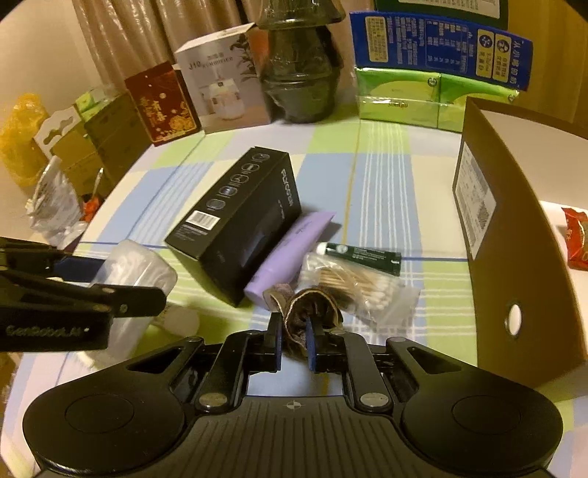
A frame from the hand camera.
Operator: How far into the scene is the cotton swab bag at column 358, row 287, counting from the camera?
(a) 9.5 cm
(b) 20.2 cm
Robot: (b) 20.2 cm
Operator: How far into the scene is the brown fabric scrunchie at column 306, row 305, counting from the camera?
(a) 4.0 cm
(b) 14.3 cm
(c) 2.1 cm
(d) 7.5 cm
Robot: (b) 14.3 cm
Operator: How far into the scene is the purple tube at column 285, row 254, counting from the camera?
(a) 15.5 cm
(b) 23.8 cm
Robot: (b) 23.8 cm
Operator: How far into the scene is the brown cardboard box at column 514, row 235, counting from the camera?
(a) 6.3 cm
(b) 12.9 cm
Robot: (b) 12.9 cm
Operator: How far into the scene is the surface at column 146, row 57, counting from the camera?
(a) 50.8 cm
(b) 240.2 cm
(c) 522.0 cm
(d) 110.5 cm
Robot: (d) 110.5 cm
